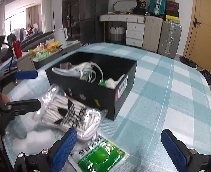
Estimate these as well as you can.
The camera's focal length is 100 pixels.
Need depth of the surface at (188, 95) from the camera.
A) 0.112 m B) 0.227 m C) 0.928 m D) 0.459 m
B
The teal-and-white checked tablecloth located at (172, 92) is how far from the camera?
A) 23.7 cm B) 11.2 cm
A
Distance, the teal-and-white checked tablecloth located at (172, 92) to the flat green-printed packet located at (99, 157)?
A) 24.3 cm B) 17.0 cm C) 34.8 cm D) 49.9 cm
A
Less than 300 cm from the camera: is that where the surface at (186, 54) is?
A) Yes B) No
A
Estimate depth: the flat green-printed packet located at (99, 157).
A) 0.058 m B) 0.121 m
B
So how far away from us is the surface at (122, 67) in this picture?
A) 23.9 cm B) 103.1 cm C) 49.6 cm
A
